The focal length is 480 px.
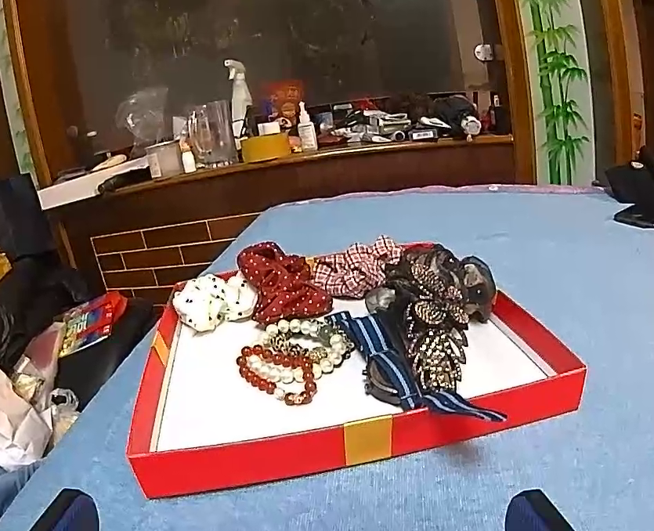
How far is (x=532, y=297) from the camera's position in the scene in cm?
41.0

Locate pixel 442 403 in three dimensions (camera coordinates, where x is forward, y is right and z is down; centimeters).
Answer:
(23.1, 5.9, 6.8)

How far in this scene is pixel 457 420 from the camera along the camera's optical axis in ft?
0.787

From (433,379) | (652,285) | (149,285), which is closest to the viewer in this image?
(433,379)

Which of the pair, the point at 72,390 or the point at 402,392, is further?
the point at 72,390

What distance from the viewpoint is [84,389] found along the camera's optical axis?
0.915 metres

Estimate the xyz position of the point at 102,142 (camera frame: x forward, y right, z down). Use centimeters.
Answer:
(131.9, -66.4, -39.8)

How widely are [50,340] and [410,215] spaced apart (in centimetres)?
85.2

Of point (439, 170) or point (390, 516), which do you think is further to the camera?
point (439, 170)

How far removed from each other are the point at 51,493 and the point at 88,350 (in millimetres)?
841

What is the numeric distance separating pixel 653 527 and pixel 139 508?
0.266 meters

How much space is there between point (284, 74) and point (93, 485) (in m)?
1.094

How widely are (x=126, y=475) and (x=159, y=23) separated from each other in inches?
48.90

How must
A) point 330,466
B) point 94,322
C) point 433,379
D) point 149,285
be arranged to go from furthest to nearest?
point 149,285 > point 94,322 > point 433,379 > point 330,466

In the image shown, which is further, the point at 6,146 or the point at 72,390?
the point at 6,146

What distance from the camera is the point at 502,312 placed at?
35.7cm

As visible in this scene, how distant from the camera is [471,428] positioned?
244 mm

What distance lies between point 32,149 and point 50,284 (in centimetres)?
40.5

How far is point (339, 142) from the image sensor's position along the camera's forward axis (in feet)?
3.574

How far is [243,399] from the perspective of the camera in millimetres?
303

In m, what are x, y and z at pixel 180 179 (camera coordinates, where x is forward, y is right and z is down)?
(1.058, -0.329, -0.204)

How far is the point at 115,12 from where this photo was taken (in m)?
1.144

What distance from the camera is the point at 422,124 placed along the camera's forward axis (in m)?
1.010
